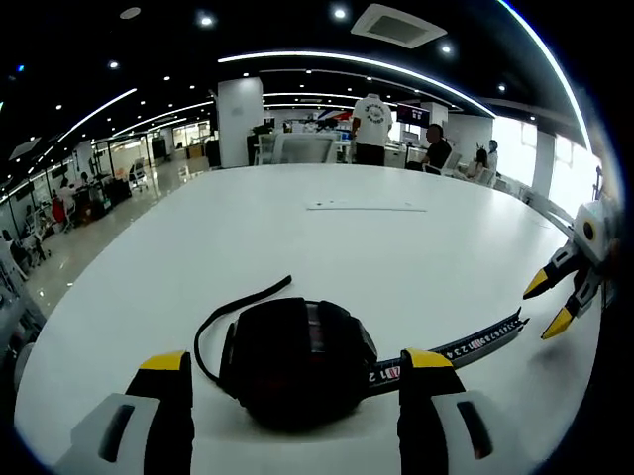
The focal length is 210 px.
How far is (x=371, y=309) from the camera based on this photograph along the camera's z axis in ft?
0.662

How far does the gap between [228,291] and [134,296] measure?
0.446 feet

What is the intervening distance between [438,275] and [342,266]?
0.136 meters

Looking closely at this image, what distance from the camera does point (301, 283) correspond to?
0.236 m

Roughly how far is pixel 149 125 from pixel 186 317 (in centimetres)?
723.0

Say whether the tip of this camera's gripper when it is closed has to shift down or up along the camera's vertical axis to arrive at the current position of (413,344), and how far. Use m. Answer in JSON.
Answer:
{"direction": "down", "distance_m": 0.027}

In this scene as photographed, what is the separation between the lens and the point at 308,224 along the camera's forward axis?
0.363 metres

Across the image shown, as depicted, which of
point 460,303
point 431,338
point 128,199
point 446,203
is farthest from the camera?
point 128,199

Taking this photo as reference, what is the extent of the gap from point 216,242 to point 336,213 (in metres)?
0.232

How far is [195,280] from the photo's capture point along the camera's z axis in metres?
0.234

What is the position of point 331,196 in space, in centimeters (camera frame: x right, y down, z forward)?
(6.2, -13.5, 49.9)

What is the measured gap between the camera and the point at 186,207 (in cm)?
45.7

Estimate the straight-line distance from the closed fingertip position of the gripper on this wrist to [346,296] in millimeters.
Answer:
110

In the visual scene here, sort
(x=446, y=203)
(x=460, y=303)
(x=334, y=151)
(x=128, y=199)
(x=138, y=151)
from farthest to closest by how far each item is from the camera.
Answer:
(x=138, y=151)
(x=128, y=199)
(x=334, y=151)
(x=446, y=203)
(x=460, y=303)

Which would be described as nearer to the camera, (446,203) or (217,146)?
(446,203)

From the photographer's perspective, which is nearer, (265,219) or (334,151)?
(265,219)

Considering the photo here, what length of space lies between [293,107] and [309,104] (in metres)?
0.473

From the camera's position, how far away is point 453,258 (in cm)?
27.8

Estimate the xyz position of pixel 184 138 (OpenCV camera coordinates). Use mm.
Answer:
(-3582, -3370, 4805)

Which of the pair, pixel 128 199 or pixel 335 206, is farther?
pixel 128 199

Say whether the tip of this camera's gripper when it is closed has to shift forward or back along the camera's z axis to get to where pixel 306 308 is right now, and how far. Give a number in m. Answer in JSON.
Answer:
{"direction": "back", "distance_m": 0.024}

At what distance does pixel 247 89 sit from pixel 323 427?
5.865 metres

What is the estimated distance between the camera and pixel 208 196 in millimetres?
518

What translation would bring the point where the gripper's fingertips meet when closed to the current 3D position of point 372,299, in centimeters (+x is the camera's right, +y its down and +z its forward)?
(6.8, -0.7, 9.8)

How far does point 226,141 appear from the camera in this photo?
14.607ft

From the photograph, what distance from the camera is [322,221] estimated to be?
0.376 meters

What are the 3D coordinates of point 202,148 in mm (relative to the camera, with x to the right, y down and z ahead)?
(-2903, -2895, 4896)
